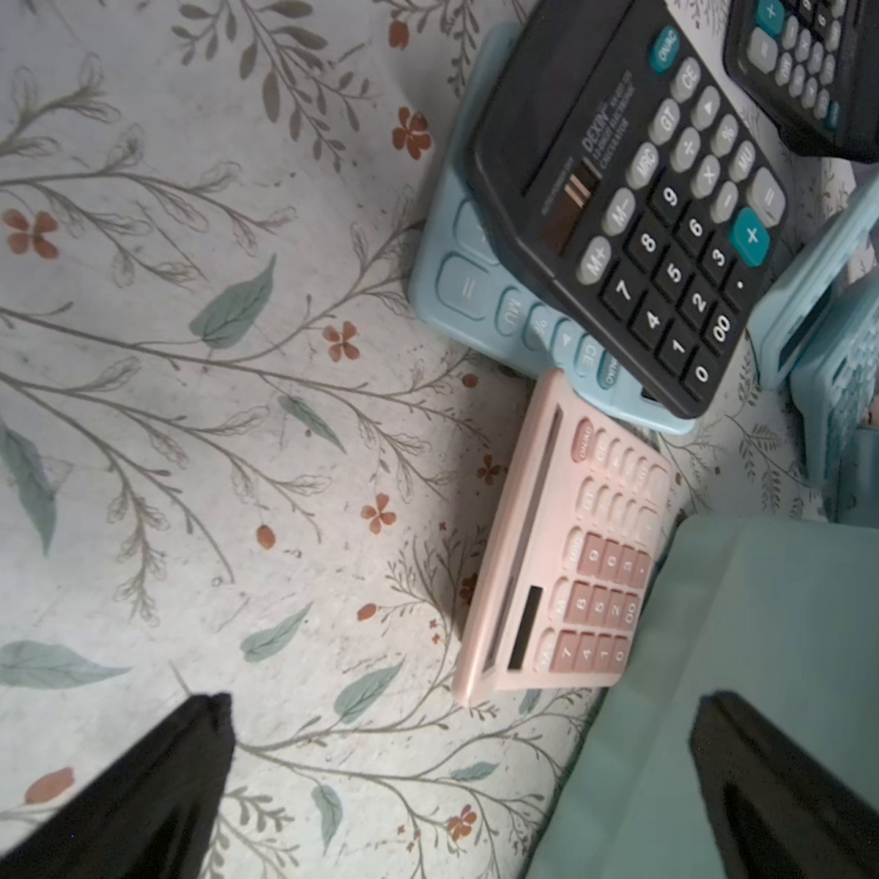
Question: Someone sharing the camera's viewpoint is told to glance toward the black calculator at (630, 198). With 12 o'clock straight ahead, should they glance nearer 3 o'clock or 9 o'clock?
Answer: 3 o'clock

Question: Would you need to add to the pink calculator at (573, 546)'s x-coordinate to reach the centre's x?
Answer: no

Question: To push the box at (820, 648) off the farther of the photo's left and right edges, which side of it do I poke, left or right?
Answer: right

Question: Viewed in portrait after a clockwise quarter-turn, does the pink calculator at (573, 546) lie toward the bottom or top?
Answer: bottom

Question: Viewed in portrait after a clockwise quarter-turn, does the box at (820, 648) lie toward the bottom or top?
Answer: bottom

